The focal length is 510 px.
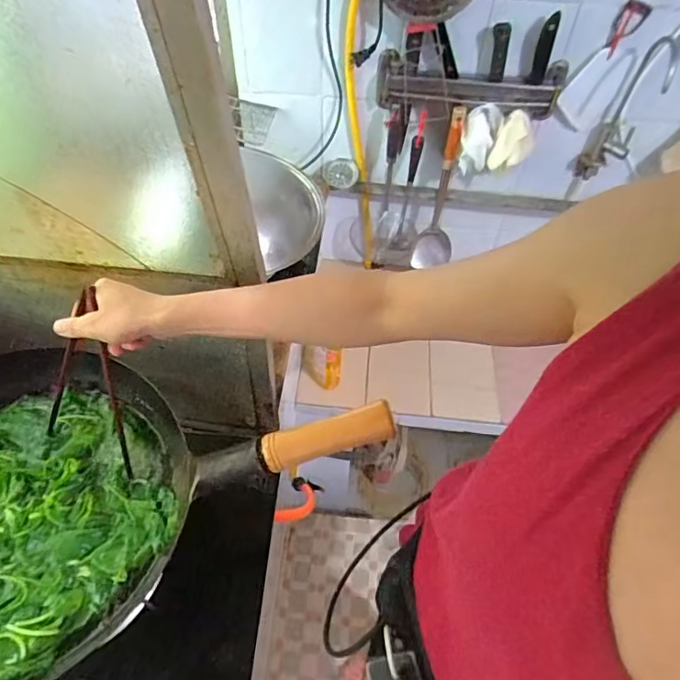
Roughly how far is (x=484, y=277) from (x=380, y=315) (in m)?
0.120

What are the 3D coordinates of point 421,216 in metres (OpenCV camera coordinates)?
(0.187, -0.285, 1.177)

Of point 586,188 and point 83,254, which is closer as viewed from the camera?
point 83,254

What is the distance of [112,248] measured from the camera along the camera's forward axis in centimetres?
52.4

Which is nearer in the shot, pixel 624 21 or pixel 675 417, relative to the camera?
pixel 675 417

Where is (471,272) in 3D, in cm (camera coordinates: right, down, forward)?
(8.5, -4.4, 33.5)

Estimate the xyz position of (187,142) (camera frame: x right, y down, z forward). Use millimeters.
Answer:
(-119, -154, 396)

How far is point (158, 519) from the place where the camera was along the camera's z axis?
0.505m

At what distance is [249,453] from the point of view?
1.609 ft

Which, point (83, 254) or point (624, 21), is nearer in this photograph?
point (83, 254)

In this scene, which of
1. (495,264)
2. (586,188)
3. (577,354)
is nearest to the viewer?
(577,354)

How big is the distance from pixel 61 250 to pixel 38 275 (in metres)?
0.065

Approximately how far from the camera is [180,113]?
0.372m

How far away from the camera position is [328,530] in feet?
4.252

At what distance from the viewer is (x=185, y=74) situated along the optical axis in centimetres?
34.3

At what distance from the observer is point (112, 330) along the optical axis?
45.9cm

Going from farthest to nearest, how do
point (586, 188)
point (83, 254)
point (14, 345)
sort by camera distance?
point (586, 188) > point (14, 345) > point (83, 254)

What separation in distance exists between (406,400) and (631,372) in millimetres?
889

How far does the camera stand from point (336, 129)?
1.031 meters

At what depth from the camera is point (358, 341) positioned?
1.499 ft

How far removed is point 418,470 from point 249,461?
1.391 m

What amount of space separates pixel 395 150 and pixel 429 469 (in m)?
1.100

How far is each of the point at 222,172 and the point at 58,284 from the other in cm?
29.1
